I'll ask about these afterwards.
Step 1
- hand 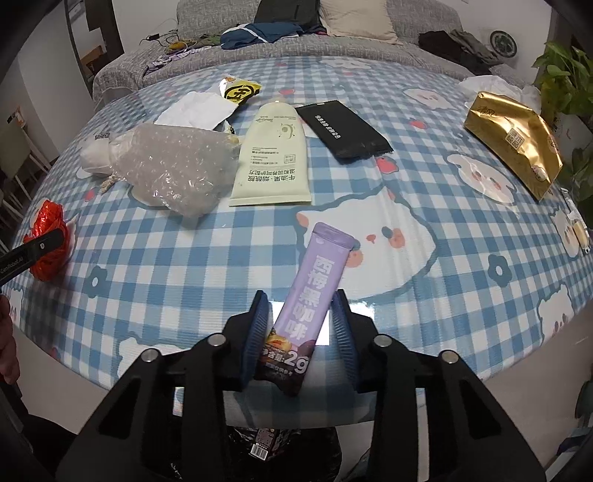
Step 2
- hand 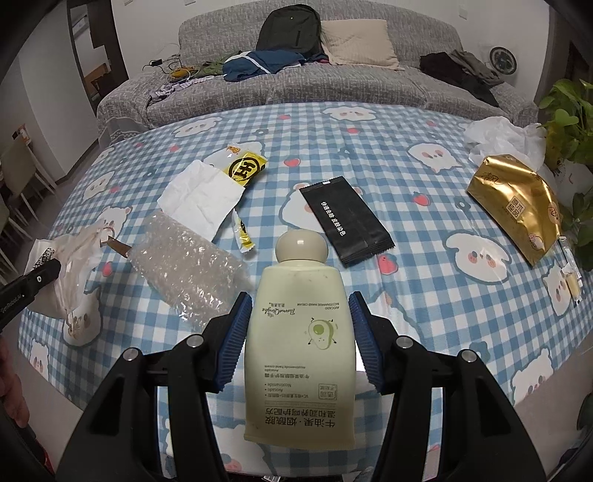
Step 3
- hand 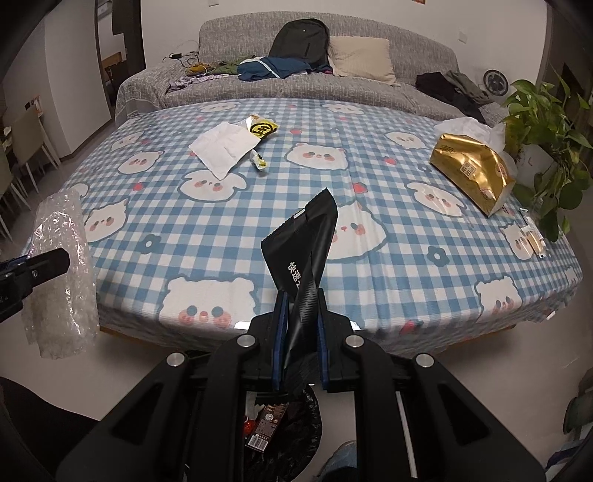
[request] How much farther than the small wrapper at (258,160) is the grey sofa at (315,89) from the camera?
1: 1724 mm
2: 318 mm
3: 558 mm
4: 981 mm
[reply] 3
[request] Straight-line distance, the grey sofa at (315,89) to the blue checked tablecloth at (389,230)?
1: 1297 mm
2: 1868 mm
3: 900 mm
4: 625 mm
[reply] 3
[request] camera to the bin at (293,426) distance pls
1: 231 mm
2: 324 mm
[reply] 2
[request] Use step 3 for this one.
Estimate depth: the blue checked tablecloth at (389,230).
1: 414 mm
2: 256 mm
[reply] 2
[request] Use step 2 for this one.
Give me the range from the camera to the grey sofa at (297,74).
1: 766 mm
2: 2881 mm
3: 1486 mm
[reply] 1
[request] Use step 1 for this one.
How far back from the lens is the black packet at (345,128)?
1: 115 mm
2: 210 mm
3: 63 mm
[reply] 2
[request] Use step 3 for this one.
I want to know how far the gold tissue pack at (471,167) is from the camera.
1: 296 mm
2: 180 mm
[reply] 1
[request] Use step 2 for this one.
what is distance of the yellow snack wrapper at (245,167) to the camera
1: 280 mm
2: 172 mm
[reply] 1
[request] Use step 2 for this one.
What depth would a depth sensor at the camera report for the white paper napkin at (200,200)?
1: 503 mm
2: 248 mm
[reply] 2
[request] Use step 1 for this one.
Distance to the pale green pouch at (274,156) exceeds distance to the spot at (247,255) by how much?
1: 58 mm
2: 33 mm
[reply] 2
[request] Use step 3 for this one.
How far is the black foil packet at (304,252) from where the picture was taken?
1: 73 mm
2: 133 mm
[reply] 2
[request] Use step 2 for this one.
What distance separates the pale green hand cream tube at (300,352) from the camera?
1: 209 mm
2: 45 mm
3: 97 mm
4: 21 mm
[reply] 3
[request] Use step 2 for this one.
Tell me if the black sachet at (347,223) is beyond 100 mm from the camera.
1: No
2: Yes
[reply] 2
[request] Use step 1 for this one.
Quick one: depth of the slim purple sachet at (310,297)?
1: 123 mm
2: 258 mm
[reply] 1
